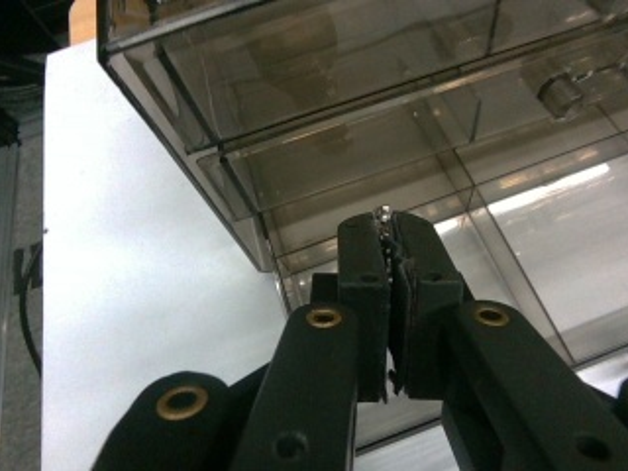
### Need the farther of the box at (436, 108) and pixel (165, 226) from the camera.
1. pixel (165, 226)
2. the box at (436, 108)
1. pixel (165, 226)

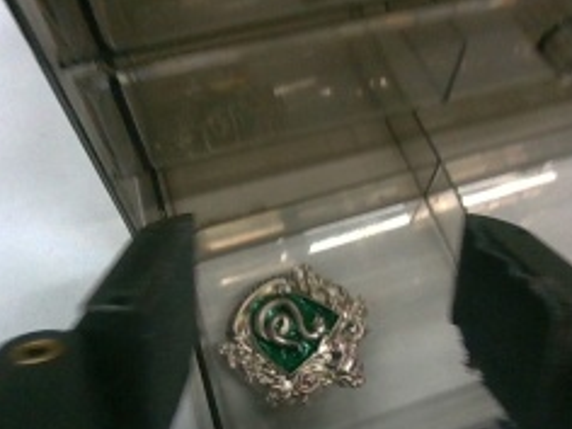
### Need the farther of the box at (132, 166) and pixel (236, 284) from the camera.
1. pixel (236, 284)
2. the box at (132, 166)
1. pixel (236, 284)

